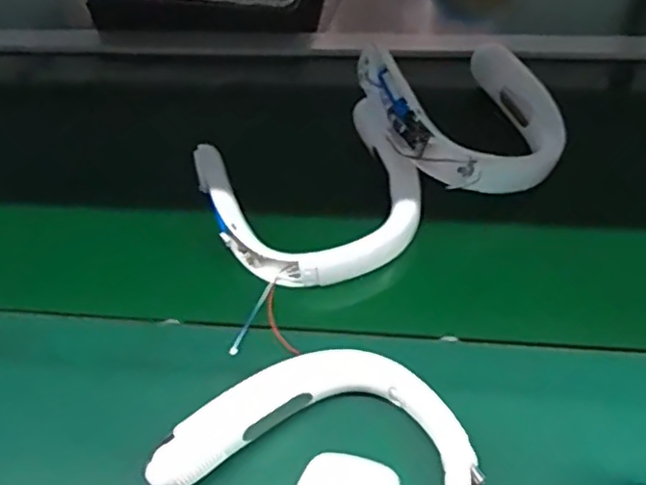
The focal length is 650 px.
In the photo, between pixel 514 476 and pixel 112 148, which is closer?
pixel 514 476

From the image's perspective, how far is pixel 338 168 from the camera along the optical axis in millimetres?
1957

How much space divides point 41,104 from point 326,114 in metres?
0.780

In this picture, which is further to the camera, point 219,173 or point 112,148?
point 112,148

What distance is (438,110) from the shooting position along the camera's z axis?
81.4 centimetres

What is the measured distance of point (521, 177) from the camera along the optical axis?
0.636m

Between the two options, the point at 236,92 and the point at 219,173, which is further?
the point at 236,92

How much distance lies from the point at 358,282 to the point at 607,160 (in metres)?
0.862

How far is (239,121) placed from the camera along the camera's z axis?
6.153 ft

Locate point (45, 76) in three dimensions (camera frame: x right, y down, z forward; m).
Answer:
(-0.714, -0.432, 1.704)

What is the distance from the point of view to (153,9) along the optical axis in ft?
2.987

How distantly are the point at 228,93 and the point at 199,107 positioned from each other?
0.098 metres

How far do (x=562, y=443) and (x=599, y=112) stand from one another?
921mm

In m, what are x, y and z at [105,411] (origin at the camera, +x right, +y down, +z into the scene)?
(-0.184, 0.142, 0.572)

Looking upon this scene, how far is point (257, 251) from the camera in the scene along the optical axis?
2.029 feet

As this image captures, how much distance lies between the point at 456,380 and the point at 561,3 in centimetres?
150.3

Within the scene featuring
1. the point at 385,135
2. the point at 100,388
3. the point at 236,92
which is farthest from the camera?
the point at 236,92

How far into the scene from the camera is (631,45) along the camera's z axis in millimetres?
853

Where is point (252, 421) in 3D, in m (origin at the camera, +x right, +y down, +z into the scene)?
(-0.051, 0.131, 0.492)

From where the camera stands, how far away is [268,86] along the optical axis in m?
1.791

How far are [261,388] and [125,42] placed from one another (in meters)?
0.628

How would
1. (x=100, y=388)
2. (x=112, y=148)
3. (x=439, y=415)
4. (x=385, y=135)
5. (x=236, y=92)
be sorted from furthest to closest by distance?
1. (x=112, y=148)
2. (x=236, y=92)
3. (x=385, y=135)
4. (x=100, y=388)
5. (x=439, y=415)

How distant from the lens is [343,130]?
1.871 meters
